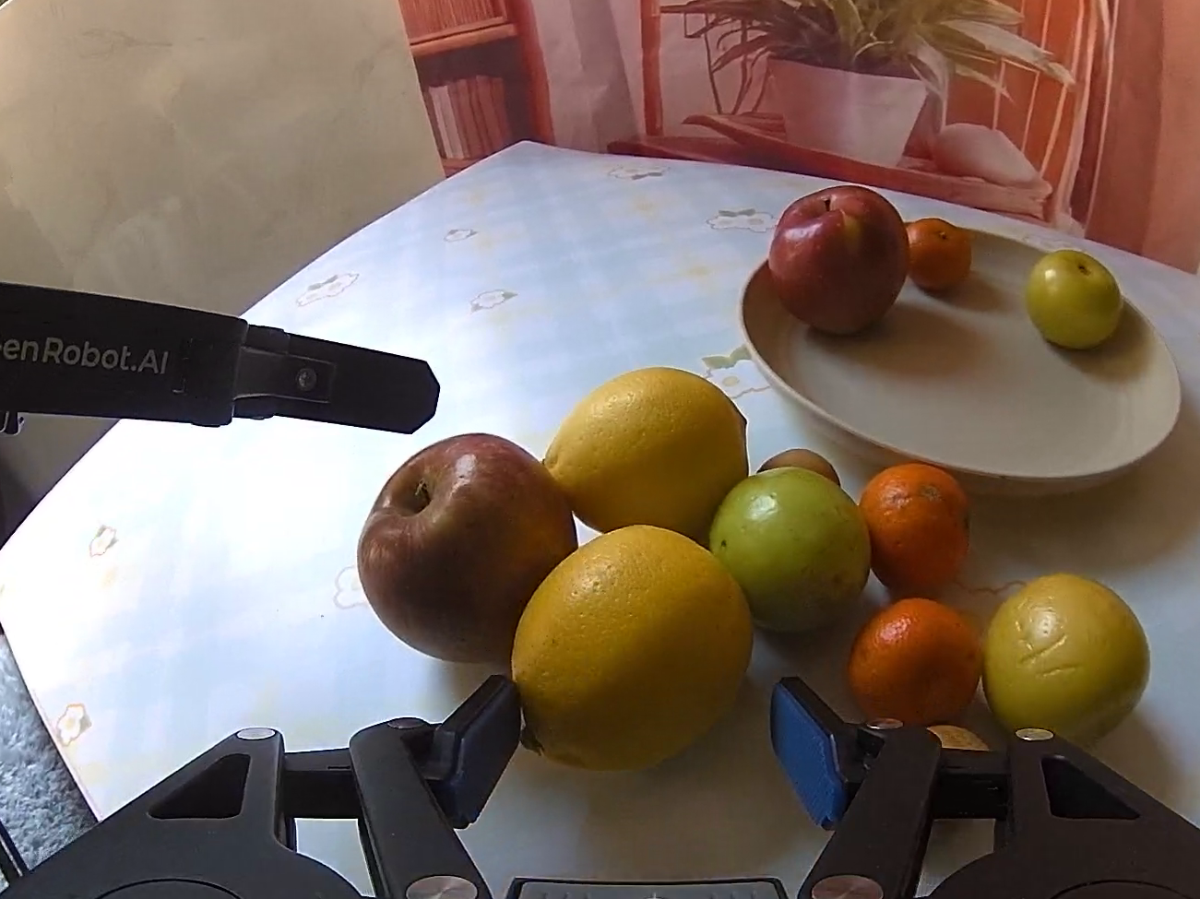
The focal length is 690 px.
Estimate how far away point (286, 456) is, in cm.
29.5
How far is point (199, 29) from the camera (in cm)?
60.9
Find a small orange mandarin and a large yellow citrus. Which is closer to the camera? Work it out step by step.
Small orange mandarin: pixel (911, 661), depth ≈ 16.0 cm
Large yellow citrus: pixel (634, 647), depth ≈ 12.8 cm
Compare the depths: 12.8 < 16.0
Closer to the camera: large yellow citrus
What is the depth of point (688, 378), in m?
0.210
